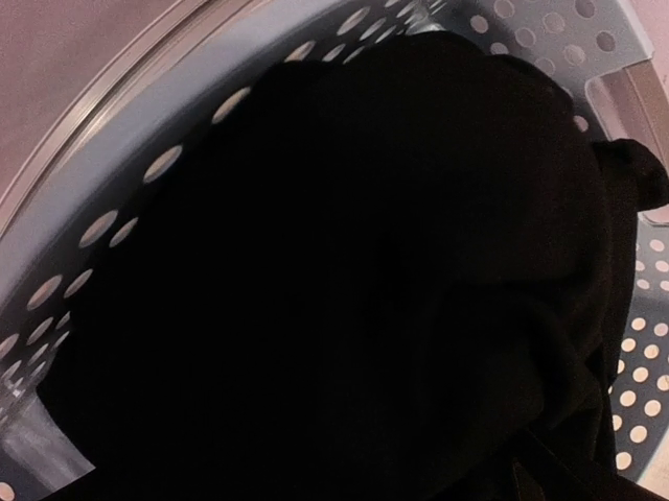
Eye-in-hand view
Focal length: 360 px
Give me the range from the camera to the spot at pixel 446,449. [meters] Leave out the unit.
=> 0.067
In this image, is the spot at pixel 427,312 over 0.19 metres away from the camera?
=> Nope
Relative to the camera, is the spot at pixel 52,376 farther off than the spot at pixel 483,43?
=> Nope
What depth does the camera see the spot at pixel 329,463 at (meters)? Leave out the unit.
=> 0.066
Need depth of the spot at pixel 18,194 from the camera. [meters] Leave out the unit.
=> 0.127
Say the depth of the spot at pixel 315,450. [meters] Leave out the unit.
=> 0.067
